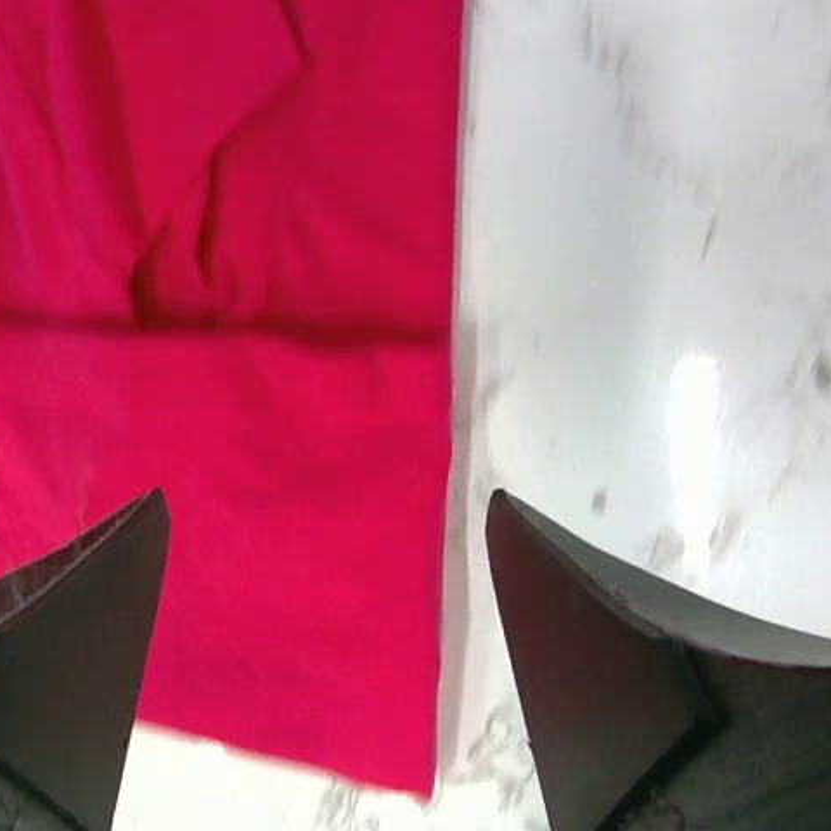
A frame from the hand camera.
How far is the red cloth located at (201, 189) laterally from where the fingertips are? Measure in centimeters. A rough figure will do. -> Just about 5 cm left.
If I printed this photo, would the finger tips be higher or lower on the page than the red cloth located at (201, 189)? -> In the photo, the finger tips appear lower than the red cloth located at (201, 189).
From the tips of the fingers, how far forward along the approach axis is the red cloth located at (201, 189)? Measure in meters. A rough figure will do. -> The red cloth located at (201, 189) is 0.16 m ahead.
